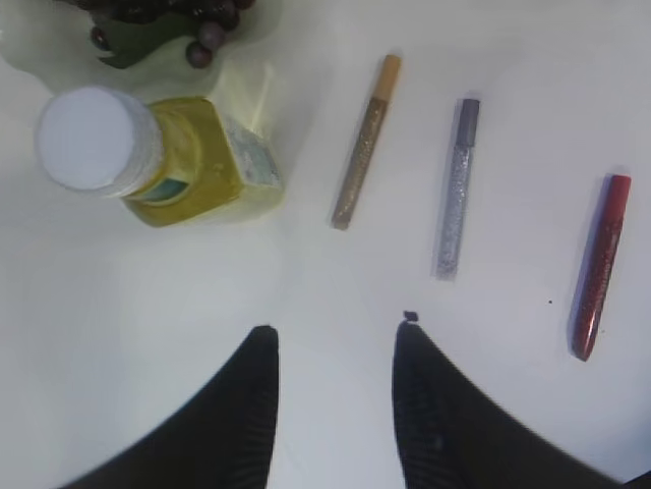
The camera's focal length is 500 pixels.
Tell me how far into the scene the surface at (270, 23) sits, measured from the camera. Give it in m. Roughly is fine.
Around 0.38 meters.
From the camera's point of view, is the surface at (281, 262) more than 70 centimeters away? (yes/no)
No.
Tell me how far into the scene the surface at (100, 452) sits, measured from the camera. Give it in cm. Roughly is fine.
Around 40 centimeters.
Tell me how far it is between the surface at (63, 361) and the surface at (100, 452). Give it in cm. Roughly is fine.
Around 8 centimeters.
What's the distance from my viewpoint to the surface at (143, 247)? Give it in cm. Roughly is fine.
Around 39 centimeters.
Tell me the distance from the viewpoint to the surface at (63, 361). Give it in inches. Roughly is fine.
Around 16 inches.
